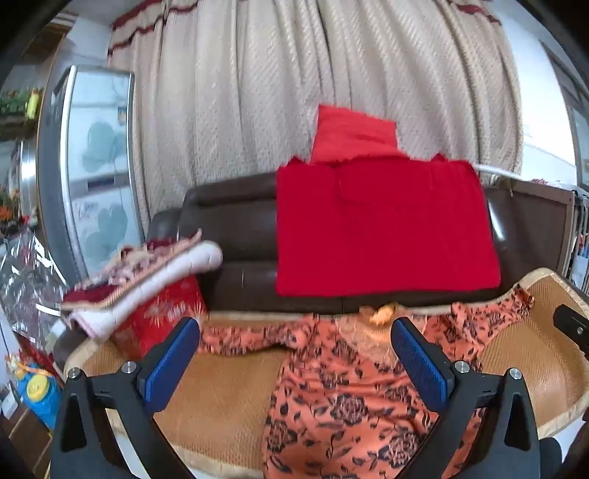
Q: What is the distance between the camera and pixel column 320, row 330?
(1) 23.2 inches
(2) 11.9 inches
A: 1
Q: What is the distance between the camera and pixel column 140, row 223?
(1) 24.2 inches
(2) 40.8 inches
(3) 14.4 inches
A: 2
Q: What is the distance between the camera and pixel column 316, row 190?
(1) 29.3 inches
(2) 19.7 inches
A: 1
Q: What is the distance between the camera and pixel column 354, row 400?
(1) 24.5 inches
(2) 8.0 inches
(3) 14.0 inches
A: 3
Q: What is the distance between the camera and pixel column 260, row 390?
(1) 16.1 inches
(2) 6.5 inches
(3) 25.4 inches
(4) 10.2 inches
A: 1
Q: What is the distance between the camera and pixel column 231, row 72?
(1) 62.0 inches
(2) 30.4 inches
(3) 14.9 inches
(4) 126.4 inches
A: 2
